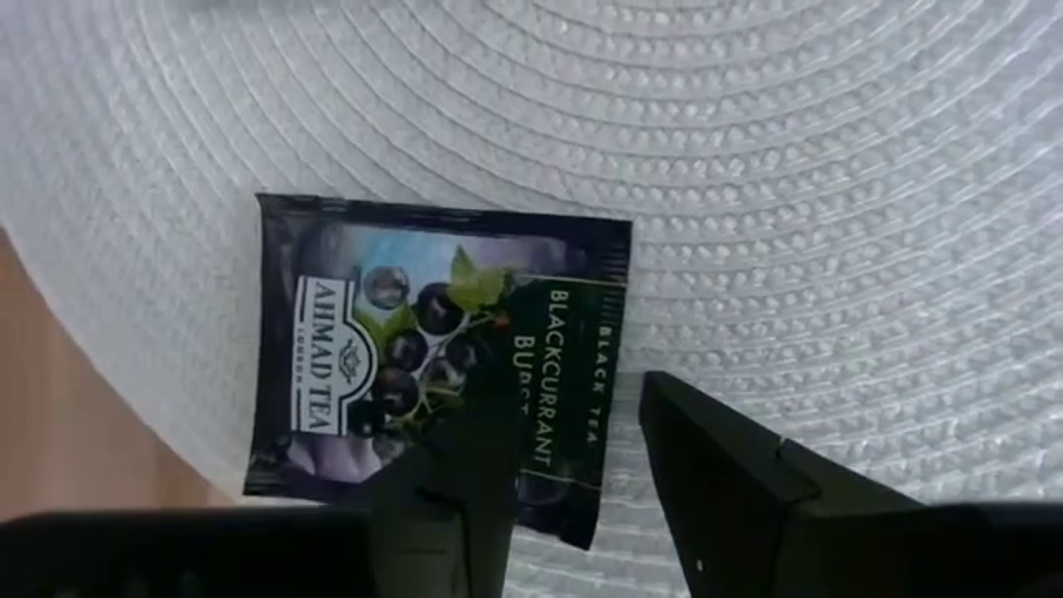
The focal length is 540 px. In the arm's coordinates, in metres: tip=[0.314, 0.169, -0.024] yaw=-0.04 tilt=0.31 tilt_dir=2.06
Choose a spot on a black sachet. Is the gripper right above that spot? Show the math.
Black sachet: at (435, 386)
Going straight down, the gripper lands at: (592, 391)
Gap right in the image ≈ -0.026 m
Gap up in the image ≈ 0.005 m
Image right, in the arm's axes = (cos(yaw), sin(yaw)) = (cos(-0.04), sin(-0.04)) = (0.999, -0.040)
Image up, in the arm's axes = (-sin(yaw), cos(yaw)) = (0.040, 0.999)
Move = gap right × image right + gap up × image up = -0.026 × (0.999, -0.040) + 0.005 × (0.040, 0.999) = (-0.026, 0.006) m
Goal = tip + move = (0.314, 0.169) + (-0.026, 0.006) = (0.288, 0.175) m
Distance to move = √((-0.026)² + 0.006²) = 0.027 m
Lined up (within 0.02 m)? 0.027 ≥ 0.02, so no
